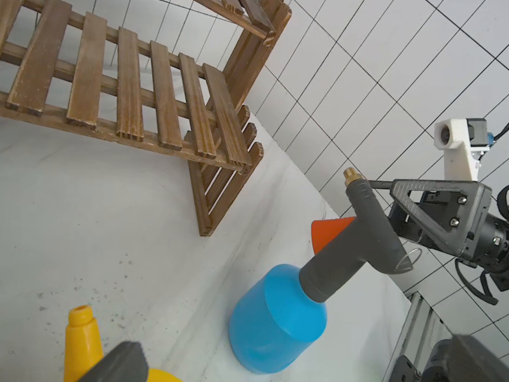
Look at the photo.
(1) How far into the scene is the blue bottle at <279, 320>, counting from the camera?
Solution: 13.2 inches
(2) I'm curious how wide the blue bottle at <279, 320> is.
Solution: 4.5 inches
